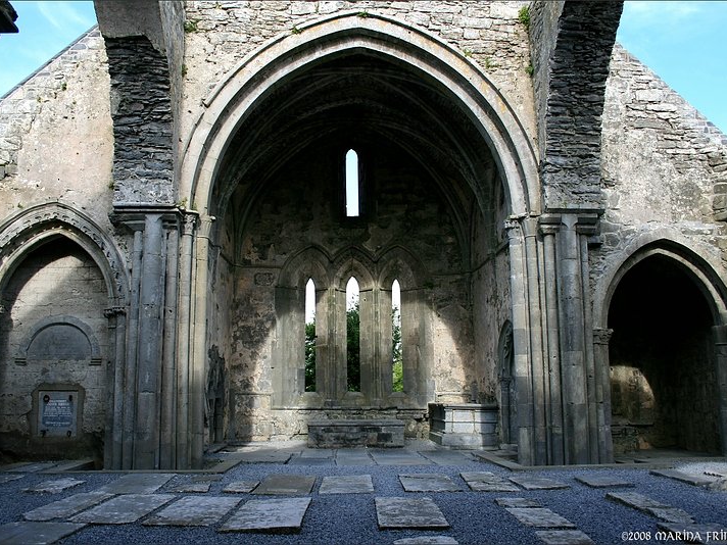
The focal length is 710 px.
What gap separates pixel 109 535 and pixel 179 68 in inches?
275

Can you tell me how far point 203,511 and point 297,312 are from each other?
9235mm

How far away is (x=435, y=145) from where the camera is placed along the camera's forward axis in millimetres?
14012

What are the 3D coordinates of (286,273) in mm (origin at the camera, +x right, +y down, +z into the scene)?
(-1658, 12, 15261)

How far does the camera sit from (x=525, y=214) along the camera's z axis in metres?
10.4

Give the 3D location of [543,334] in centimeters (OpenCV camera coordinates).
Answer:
(253, 87, 1003)

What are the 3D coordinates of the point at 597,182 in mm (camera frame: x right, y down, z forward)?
(3365, -1297, 10256)

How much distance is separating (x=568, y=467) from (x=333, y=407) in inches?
252

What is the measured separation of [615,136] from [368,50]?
13.2 feet

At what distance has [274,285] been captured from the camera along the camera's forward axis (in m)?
15.1

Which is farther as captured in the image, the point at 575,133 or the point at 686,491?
the point at 575,133

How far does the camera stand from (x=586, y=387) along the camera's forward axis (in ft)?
32.3

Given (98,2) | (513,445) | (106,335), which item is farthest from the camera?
(513,445)

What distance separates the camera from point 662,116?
1112cm

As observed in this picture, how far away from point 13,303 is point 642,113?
10033mm

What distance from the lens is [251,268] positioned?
49.5 feet

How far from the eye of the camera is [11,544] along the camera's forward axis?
15.9 ft

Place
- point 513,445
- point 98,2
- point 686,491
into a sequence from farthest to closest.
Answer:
point 513,445
point 98,2
point 686,491

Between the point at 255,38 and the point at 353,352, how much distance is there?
35.8 feet

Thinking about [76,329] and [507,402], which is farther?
[507,402]

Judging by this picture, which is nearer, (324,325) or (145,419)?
(145,419)

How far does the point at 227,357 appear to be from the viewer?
1434 cm

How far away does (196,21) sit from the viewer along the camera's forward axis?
10.6 m
